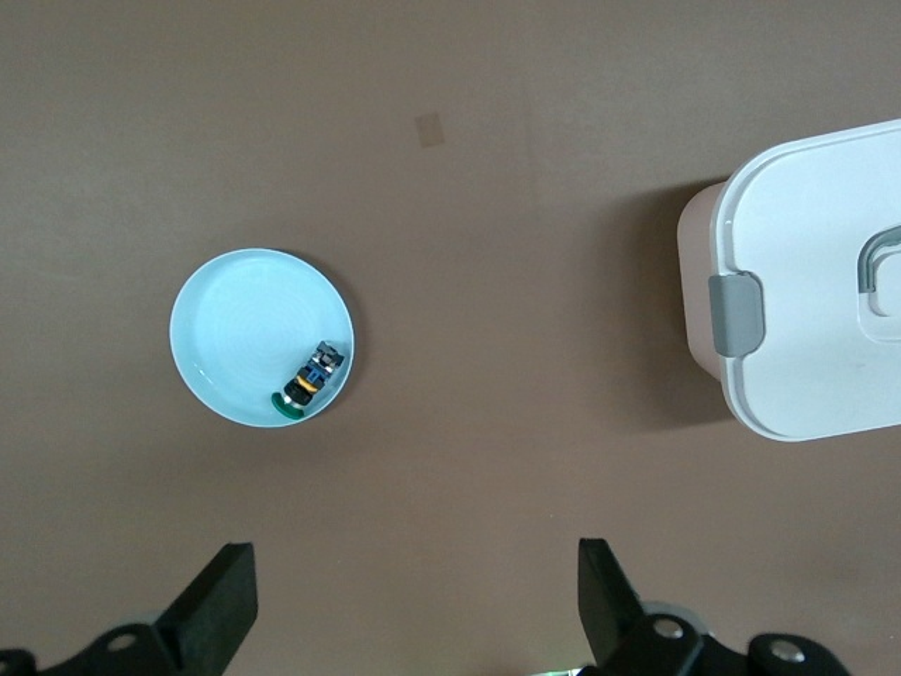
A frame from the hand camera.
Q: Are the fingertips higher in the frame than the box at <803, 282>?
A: no
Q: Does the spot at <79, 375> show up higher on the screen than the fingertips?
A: yes
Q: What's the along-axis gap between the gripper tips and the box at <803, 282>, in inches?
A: 10.1 in
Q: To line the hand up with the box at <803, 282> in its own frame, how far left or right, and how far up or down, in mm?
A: right: 275 mm; up: 87 mm
